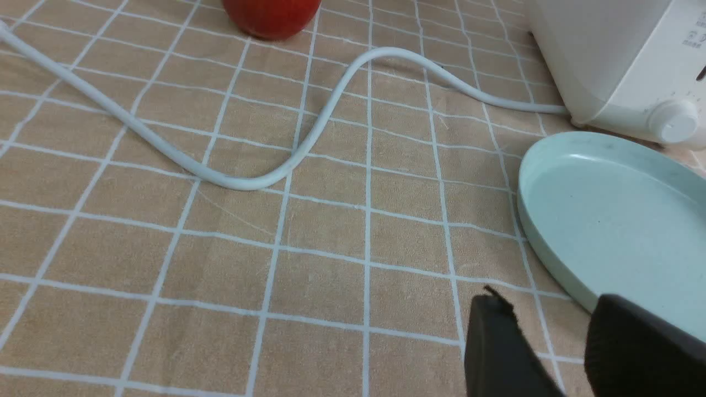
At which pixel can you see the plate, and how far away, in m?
[611,209], 0.346 m

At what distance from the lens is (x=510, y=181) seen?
0.346m

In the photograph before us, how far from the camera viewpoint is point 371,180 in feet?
0.993

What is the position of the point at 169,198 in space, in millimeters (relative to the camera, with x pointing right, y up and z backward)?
(-92, 3, -246)

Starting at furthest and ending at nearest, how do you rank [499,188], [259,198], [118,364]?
[499,188] → [259,198] → [118,364]

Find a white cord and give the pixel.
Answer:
[325,110]

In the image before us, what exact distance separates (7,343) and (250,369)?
87 millimetres

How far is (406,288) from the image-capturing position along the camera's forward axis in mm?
255

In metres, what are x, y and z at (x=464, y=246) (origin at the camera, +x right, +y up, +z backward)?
(0.062, -0.024, -0.286)

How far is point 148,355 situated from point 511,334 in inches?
5.90

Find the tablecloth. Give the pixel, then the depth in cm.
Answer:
(337, 232), 26.6 cm

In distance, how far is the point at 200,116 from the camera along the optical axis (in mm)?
294

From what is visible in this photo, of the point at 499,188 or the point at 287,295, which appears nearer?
the point at 287,295

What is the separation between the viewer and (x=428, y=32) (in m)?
0.468

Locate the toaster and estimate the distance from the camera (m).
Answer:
(624, 66), 0.349 m

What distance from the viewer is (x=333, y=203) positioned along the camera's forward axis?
0.279 metres

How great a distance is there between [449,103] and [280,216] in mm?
194

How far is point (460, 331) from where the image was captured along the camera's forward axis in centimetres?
24.7

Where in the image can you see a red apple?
(271, 13)

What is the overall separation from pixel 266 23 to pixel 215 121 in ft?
0.345

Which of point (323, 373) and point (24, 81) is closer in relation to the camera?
point (323, 373)

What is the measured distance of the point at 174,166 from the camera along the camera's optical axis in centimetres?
26.2
